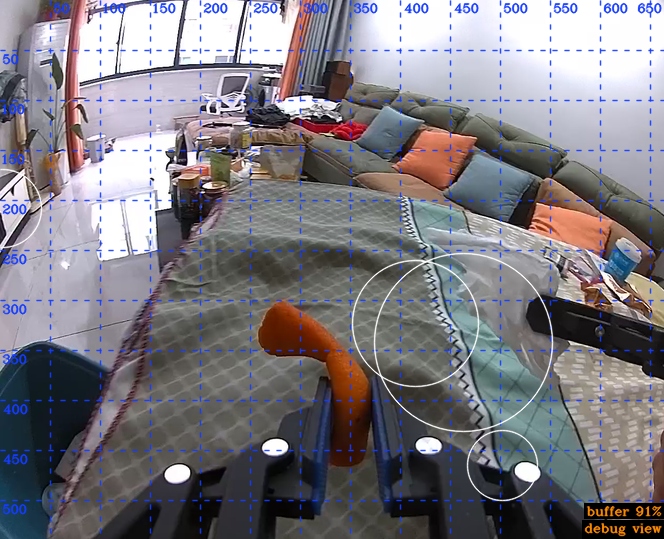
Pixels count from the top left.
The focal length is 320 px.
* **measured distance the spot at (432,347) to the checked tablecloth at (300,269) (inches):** 4.7
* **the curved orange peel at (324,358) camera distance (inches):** 4.7
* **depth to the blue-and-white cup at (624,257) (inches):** 15.3
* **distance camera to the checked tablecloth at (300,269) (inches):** 10.1
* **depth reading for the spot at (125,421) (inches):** 5.0
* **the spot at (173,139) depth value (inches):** 136.6
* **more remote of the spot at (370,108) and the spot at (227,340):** spot at (370,108)
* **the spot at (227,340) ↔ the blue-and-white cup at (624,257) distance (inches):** 23.9
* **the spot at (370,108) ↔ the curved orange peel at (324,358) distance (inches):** 108.4
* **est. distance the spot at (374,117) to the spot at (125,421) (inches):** 103.6
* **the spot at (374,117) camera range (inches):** 93.5
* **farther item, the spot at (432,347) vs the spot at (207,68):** spot at (207,68)
